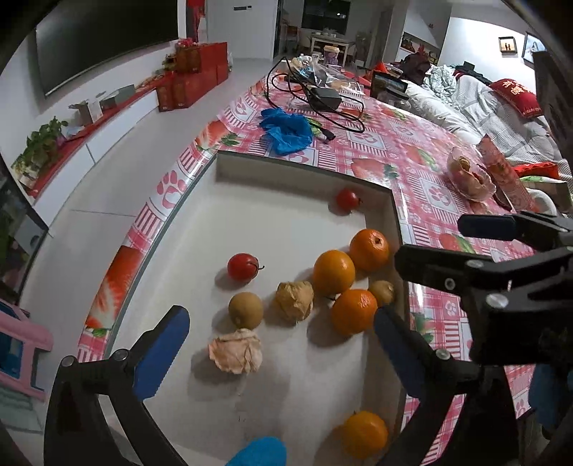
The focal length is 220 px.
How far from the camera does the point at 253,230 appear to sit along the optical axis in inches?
8.44

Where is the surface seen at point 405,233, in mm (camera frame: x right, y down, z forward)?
(149, -13, 233)

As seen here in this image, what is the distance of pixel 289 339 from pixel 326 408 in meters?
0.063

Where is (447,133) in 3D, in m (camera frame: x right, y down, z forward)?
(0.548, -0.365, 0.501)

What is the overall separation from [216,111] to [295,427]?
2.016 metres

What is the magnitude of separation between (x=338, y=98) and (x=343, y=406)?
0.524 metres

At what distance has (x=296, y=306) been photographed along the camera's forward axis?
0.497ft

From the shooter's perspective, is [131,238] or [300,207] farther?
[300,207]

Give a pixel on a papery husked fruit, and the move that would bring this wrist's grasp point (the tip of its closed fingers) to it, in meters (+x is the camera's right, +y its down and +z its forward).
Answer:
(294,301), offset (0.010, 0.005, 0.021)

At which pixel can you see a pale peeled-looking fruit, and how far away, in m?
[236,351], 0.127 m

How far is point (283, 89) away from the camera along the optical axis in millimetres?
487

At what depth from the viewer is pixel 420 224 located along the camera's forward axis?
0.802ft

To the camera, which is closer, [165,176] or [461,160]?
[165,176]

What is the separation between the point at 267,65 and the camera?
2.880 m

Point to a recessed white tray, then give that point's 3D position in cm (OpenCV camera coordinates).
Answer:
(250, 200), at (-3.3, -4.8, 23.6)

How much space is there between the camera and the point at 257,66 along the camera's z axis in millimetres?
2744

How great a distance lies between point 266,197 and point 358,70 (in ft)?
9.447

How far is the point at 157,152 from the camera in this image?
118.9 cm

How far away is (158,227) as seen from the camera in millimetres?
196

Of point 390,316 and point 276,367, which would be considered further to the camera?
point 276,367
